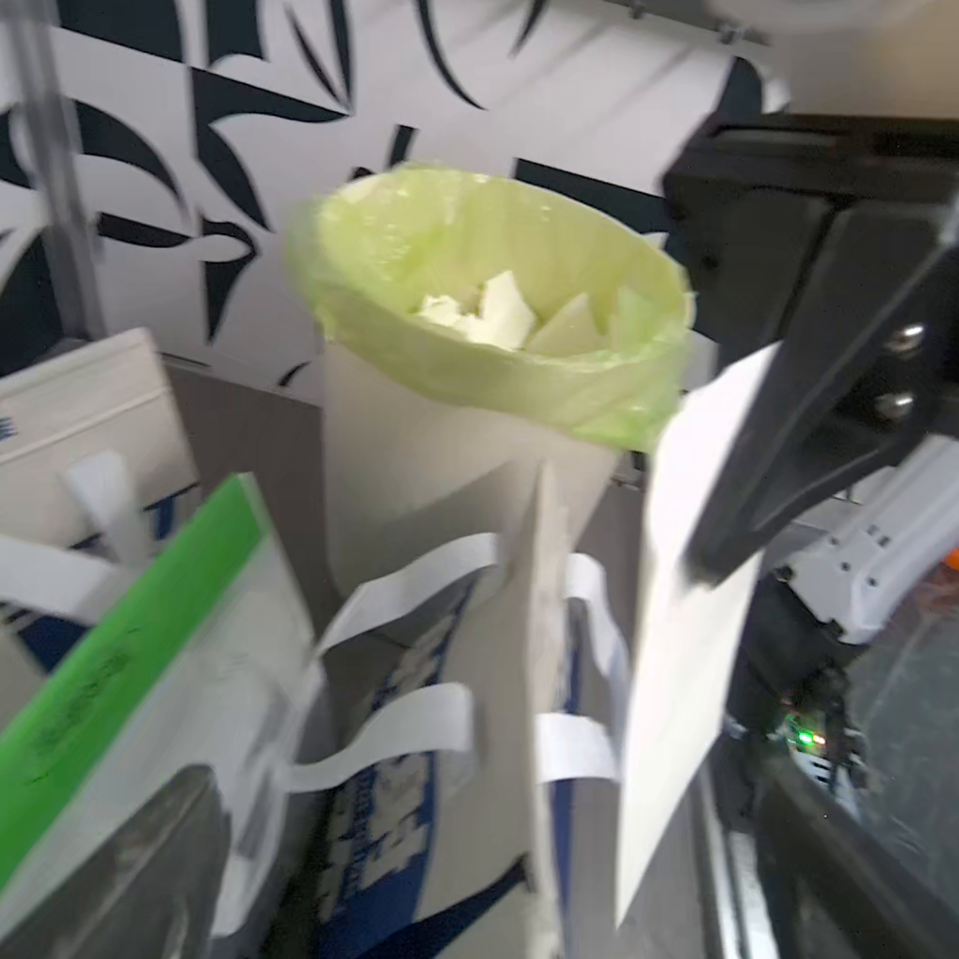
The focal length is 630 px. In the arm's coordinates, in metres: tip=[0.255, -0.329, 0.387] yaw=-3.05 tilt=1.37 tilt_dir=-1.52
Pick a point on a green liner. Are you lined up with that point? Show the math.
Green liner: pixel (498, 375)
Where the gripper would land if lowered straight down: below the image
Offset right in the image ≈ 0.027 m
Offset up in the image ≈ 0.249 m
Image right, in the arm's axes = (cos(yaw), sin(yaw)) = (cos(-3.05), sin(-3.05)) = (-0.996, -0.091)
Image up, in the arm's axes = (-sin(yaw), cos(yaw)) = (0.091, -0.996)
Move = offset right × image right + offset up × image up = 0.027 × (-0.996, -0.091) + 0.249 × (0.091, -0.996) = (-0.004, -0.250) m
New position = tip + move = (0.255, -0.329) + (-0.004, -0.250) = (0.251, -0.579) m
Length of the move = √((-0.004)² + (-0.250)²) = 0.250 m
Lined up (within 0.02 m)? 0.250 ≥ 0.02, so no
